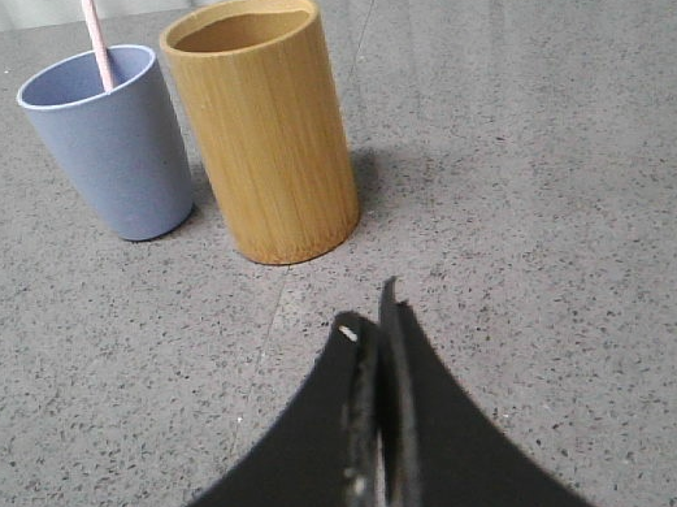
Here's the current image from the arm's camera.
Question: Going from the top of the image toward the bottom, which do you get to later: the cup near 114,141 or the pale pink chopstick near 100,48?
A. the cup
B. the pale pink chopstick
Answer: A

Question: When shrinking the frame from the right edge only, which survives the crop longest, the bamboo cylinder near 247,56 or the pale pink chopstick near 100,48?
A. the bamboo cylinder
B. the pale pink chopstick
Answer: B

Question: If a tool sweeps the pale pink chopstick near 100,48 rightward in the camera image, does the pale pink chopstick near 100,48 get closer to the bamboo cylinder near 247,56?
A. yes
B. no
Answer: A

